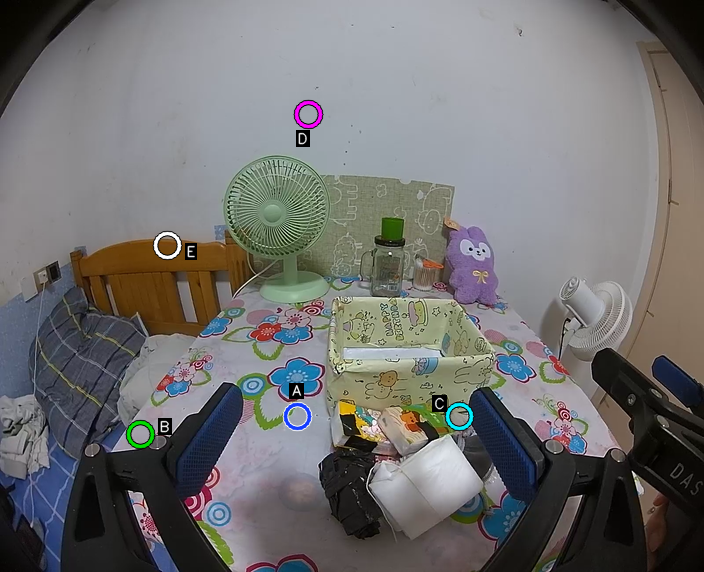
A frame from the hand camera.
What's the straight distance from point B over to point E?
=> 25.6 inches.
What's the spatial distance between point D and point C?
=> 29.3 inches.
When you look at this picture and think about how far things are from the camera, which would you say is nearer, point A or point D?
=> Point A.
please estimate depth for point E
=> 27.1 inches.
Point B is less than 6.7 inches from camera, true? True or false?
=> False.
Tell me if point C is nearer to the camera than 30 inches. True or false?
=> True.
